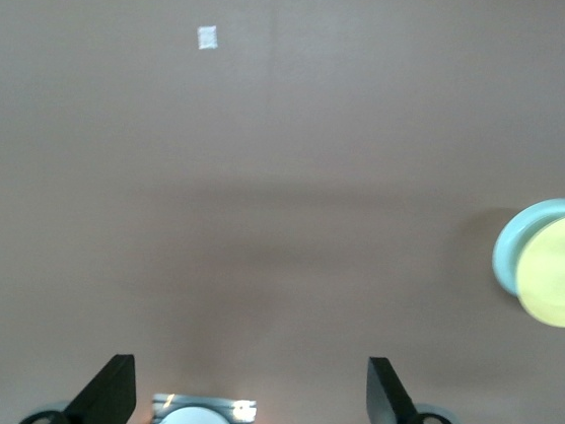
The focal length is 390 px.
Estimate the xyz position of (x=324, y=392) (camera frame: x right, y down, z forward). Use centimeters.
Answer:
(7.9, 34.3, 74.4)

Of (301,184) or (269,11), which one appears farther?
(301,184)

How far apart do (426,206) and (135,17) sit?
1.736ft

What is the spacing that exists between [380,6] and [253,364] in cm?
63.2

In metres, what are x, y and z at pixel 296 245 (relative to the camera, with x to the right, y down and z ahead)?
(0.024, 0.057, 0.661)

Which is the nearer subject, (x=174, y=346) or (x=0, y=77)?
(x=0, y=77)

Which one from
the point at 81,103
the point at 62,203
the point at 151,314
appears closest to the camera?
the point at 81,103

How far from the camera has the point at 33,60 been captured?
584 millimetres

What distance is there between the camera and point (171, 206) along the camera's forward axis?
25.40 inches

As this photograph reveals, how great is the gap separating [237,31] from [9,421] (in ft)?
2.841

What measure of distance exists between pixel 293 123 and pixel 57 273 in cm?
48.7

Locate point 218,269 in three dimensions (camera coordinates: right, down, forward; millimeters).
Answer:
(-110, 99, 676)

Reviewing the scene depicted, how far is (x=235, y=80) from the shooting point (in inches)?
23.19

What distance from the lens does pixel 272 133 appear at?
61.0cm

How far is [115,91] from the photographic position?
1.954 ft

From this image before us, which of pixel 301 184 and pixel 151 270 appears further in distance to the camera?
pixel 151 270

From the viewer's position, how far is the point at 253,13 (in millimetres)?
564

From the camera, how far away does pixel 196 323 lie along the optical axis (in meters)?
0.706

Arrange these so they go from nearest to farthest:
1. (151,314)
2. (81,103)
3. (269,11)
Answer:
(269,11)
(81,103)
(151,314)

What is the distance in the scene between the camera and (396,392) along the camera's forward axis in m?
0.121

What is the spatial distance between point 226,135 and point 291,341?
383 mm

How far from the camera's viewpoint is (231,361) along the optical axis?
728 mm

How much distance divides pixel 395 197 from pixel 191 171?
330 mm
